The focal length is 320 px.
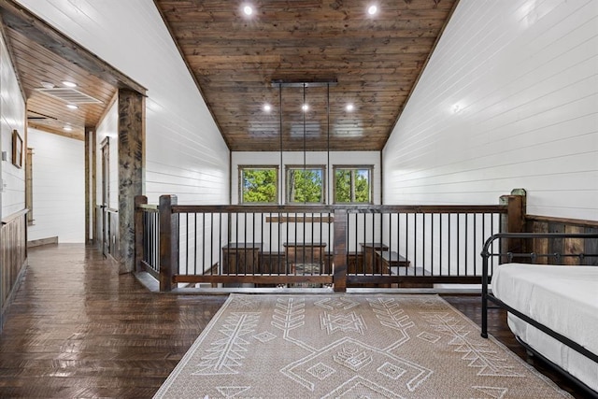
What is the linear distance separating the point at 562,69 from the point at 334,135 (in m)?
5.43

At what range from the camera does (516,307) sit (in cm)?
193

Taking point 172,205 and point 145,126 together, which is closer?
point 172,205

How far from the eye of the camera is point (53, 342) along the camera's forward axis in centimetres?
226

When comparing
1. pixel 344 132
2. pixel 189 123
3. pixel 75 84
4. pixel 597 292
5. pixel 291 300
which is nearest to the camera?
pixel 597 292

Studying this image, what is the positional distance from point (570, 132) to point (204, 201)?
230 inches

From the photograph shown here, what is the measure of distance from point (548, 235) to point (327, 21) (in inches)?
158

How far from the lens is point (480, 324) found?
2.56m

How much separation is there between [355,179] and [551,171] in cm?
597

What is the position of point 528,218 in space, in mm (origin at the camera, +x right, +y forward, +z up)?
(2211, 3088, -180)

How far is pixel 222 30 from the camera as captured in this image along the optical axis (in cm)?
484

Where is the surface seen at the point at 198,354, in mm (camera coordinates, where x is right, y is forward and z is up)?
(-643, 2053, -994)

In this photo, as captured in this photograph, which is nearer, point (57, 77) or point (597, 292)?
point (597, 292)

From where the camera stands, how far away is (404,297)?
10.4 ft

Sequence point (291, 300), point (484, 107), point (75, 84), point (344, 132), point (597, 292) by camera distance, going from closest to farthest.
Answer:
point (597, 292), point (291, 300), point (484, 107), point (75, 84), point (344, 132)

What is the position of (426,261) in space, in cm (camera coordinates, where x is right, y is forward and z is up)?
(230, 577, -111)

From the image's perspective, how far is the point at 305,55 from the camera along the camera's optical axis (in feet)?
17.3

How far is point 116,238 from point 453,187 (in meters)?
5.06

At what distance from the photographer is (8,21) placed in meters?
2.53

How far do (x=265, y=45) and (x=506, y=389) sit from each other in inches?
201

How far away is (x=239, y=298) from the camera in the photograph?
10.3 ft

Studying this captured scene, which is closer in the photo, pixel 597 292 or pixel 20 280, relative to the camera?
pixel 597 292

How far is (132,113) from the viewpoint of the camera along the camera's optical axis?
4.15 m
